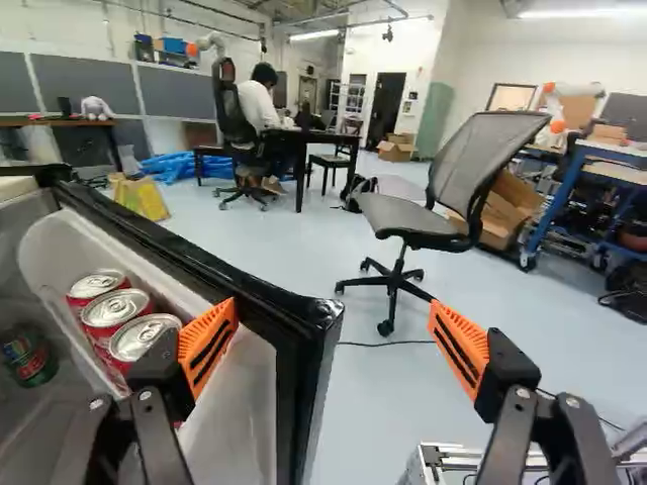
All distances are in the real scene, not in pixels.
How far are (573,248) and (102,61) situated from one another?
5188 millimetres

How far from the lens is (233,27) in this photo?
6.730m

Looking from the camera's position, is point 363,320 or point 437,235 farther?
point 363,320

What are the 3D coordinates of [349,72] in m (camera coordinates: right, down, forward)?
(0.466, -5.594, 7.457)

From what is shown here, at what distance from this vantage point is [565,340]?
132.7 centimetres

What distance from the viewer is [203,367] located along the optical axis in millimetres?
134

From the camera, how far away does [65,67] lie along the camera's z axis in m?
2.184

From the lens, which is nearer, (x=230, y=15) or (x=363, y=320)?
(x=363, y=320)

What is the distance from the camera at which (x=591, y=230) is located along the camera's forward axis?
1757 millimetres

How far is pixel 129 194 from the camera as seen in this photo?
73.82 inches

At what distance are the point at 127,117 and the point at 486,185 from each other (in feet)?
12.110

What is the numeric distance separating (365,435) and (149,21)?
934.2 cm

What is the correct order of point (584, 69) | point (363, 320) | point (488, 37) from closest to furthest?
point (363, 320)
point (584, 69)
point (488, 37)

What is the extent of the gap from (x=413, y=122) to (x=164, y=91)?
232.15 inches

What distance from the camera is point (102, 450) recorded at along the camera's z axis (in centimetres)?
9.0

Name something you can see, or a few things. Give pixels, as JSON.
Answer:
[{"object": "pale door shelf", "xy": [61, 248]}]

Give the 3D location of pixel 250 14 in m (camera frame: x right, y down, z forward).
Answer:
(-2.399, -6.776, 6.725)

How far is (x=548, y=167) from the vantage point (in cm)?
361.6
